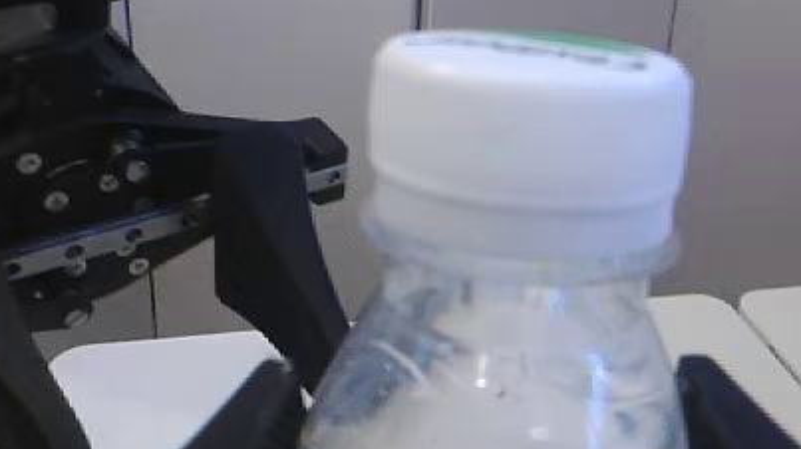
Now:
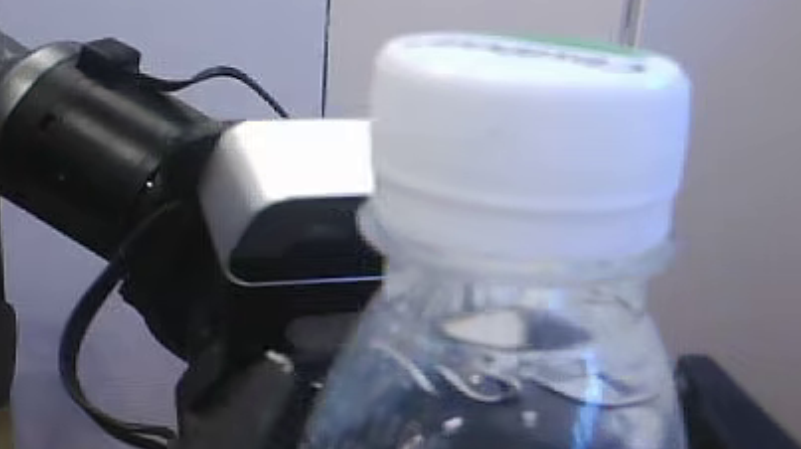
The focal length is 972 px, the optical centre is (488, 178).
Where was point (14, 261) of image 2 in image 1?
out of view
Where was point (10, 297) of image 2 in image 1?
out of view
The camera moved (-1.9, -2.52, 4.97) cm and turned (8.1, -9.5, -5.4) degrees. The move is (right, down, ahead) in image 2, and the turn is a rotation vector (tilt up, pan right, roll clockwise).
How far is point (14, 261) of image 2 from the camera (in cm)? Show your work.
In image 1: out of view, so can't triangulate
Depth ~ 122.0 cm
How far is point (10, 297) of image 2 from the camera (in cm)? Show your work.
In image 1: out of view, so can't triangulate
Depth ~ 123.3 cm
